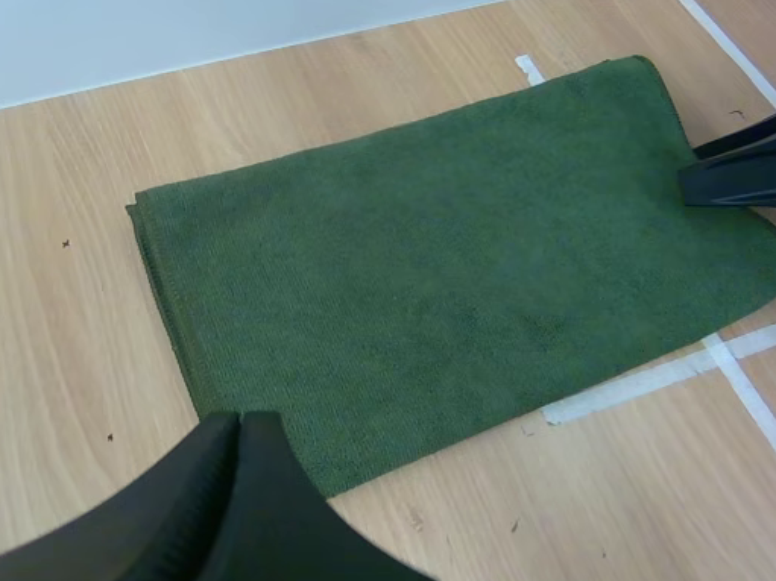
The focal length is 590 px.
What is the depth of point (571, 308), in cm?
33.7
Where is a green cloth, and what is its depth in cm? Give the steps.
Location: (406, 287)
Edges: (179, 362), (679, 196)
Apparent span = √((679 - 179)² + (362 - 196)²) = 527 px
Physical span ≈ 32.4 cm
Distance from the camera = focal length × physical span / apparent span = 590 × 32.4 / 527 = 36.3 cm
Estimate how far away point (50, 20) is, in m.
0.346
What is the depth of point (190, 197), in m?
0.340
